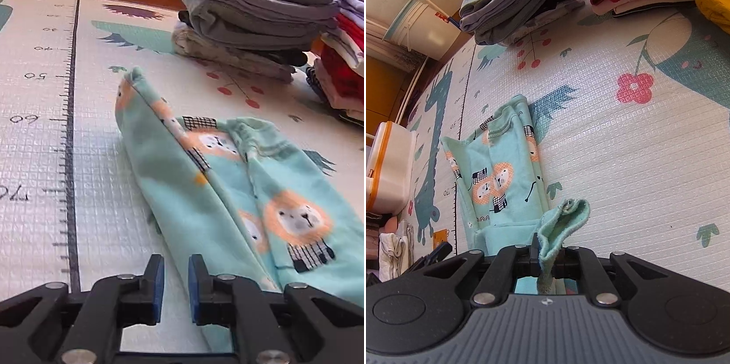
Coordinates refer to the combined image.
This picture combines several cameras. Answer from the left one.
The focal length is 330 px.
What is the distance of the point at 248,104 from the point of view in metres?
0.47

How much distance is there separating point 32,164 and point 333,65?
0.54 m

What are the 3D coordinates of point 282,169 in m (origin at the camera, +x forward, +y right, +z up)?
(0.314, 0.100, 0.013)

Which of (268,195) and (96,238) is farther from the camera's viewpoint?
(268,195)

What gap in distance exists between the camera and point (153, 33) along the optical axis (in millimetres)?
615

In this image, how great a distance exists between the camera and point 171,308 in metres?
0.20

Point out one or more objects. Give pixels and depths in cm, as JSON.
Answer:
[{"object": "lion-print teal garment", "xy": [245, 202], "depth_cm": 28.2}]

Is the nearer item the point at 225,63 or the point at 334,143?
the point at 334,143

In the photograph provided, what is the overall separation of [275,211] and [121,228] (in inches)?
4.98

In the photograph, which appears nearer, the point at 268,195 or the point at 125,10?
the point at 268,195

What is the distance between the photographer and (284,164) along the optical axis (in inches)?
12.74

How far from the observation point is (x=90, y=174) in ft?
0.87

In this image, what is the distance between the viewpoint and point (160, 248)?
0.751 ft

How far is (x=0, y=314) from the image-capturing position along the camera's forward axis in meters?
0.07

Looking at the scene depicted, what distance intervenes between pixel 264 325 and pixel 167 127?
0.19m

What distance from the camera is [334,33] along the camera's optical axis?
0.53 m

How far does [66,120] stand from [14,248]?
16.0 cm

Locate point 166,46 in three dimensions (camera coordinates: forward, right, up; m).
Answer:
(0.572, -0.029, 0.251)
